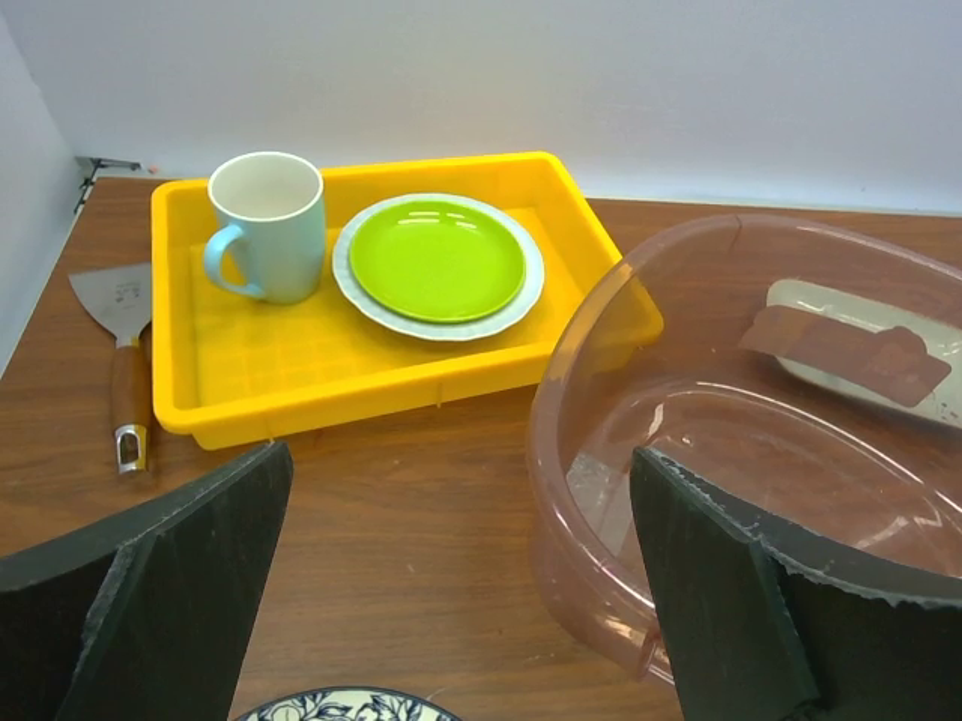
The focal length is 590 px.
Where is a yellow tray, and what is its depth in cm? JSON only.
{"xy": [248, 368], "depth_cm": 45.7}
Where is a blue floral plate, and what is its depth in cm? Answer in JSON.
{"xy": [363, 697], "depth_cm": 30.4}
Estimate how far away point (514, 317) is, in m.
0.481
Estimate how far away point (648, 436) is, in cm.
47.2
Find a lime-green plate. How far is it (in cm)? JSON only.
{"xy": [439, 262], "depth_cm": 51.2}
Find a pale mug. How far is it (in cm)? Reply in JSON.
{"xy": [265, 196], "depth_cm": 46.0}
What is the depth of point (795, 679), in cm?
7.0
